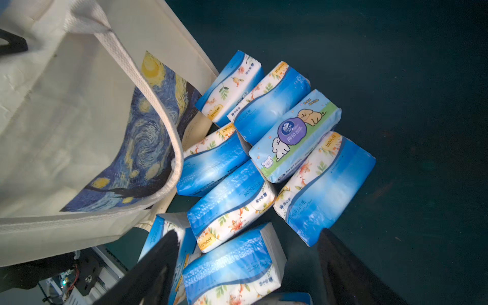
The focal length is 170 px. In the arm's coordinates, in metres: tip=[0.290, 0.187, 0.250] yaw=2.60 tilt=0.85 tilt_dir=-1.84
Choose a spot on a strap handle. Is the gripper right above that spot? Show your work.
Strap handle: at (147, 89)
Going straight down, the gripper lands at: (283, 222)
Gap right in the image ≈ -0.118 m
Gap up in the image ≈ 0.134 m
Image right, in the arm's axes = (cos(yaw), sin(yaw)) = (cos(2.60), sin(2.60)) = (-0.857, 0.516)
Image up, in the arm's axes = (-sin(yaw), cos(yaw)) = (-0.516, -0.857)
Move = gap right × image right + gap up × image up = -0.118 × (-0.857, 0.516) + 0.134 × (-0.516, -0.857) = (0.032, -0.176) m
Goal = tip + move = (0.290, 0.187) + (0.032, -0.176) = (0.322, 0.011) m
Length of the move = √(0.032² + (-0.176)²) = 0.179 m
Lined up (within 0.02 m)? 0.179 ≥ 0.02, so no
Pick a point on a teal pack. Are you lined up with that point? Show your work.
Teal pack: at (293, 137)
Going straight down, the gripper lands at: (283, 222)
Gap right in the image ≈ 0.030 m
Gap up in the image ≈ 0.110 m
Image right, in the arm's axes = (cos(yaw), sin(yaw)) = (cos(2.60), sin(2.60)) = (-0.857, 0.516)
Image up, in the arm's axes = (-sin(yaw), cos(yaw)) = (-0.516, -0.857)
Move = gap right × image right + gap up × image up = 0.030 × (-0.857, 0.516) + 0.110 × (-0.516, -0.857) = (-0.082, -0.079) m
Goal = tip + move = (0.290, 0.187) + (-0.082, -0.079) = (0.208, 0.108) m
Length of the move = √((-0.082)² + (-0.079)²) = 0.114 m
Lined up (within 0.02 m)? 0.114 ≥ 0.02, so no
